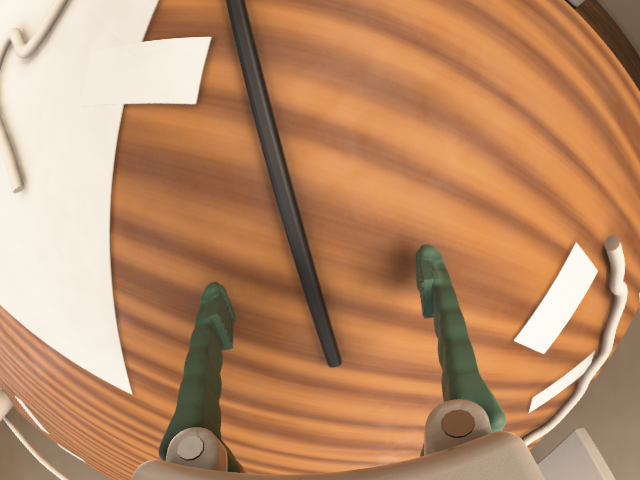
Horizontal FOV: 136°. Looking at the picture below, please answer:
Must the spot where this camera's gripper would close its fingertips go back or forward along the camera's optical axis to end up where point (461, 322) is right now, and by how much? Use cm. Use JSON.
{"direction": "back", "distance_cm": 7.9}

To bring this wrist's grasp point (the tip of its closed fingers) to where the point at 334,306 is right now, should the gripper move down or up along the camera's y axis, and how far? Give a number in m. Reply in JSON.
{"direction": "down", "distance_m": 0.020}

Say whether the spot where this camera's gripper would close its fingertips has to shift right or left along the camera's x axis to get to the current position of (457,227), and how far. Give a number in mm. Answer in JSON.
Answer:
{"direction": "right", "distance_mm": 100}

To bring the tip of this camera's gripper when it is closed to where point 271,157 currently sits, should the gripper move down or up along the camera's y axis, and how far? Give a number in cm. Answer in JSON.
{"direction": "up", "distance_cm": 7.9}

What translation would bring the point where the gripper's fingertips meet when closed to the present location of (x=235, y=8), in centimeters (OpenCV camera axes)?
(-5.5, -17.8, -5.3)

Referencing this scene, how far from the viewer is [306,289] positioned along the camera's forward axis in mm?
181

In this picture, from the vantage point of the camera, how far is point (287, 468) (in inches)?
11.39

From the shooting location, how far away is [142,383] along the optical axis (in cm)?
23.5

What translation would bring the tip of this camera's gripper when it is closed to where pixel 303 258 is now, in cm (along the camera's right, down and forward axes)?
(-1.1, -1.8, -0.1)

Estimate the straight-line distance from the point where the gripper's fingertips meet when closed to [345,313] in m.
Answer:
0.042

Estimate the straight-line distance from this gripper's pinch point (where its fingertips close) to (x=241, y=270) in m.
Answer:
0.060

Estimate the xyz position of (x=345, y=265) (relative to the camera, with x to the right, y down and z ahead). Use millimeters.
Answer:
(18, 18, 188)

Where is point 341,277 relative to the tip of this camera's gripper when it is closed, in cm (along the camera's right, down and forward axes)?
(1.5, -0.3, 1.7)

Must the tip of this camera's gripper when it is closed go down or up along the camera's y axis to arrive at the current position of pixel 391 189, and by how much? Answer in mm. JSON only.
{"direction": "up", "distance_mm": 64}

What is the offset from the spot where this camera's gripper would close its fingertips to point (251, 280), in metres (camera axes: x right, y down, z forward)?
(-0.051, -0.001, 0.017)

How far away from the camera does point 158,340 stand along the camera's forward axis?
21.2 cm

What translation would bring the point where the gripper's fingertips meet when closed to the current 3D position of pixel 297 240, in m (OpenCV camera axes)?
(-0.015, -0.030, -0.004)

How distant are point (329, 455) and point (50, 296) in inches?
15.73

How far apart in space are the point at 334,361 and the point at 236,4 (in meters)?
0.269
